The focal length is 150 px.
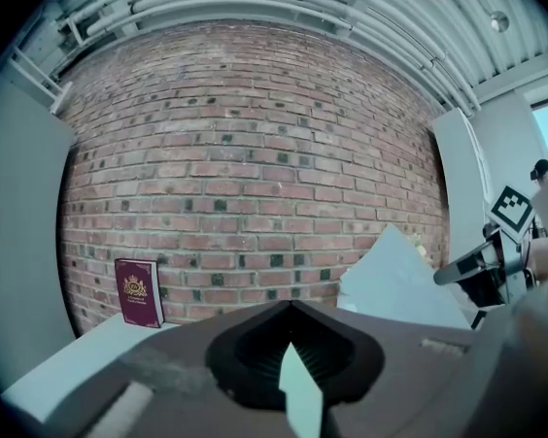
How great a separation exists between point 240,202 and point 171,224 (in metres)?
0.235

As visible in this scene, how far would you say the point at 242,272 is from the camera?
441mm

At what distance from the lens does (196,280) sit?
0.417 meters

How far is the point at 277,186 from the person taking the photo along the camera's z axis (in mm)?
476

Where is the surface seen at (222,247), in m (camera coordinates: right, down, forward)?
(-0.159, 0.087, 0.439)

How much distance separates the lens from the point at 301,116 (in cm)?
50.8

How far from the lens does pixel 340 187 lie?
1.678 ft

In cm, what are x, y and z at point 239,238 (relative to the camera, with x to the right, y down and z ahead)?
(-10.8, 6.0, 44.7)

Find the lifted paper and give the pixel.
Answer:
(398, 279)

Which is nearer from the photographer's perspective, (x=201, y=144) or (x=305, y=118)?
(x=201, y=144)

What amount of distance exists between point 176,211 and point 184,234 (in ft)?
0.259

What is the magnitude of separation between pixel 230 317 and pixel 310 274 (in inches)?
17.59

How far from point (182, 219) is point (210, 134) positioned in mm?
304

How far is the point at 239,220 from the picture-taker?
0.453 meters

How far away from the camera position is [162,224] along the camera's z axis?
41.4 centimetres

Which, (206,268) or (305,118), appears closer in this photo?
(206,268)

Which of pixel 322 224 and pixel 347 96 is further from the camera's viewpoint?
pixel 347 96

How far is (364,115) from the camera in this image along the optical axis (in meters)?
0.562
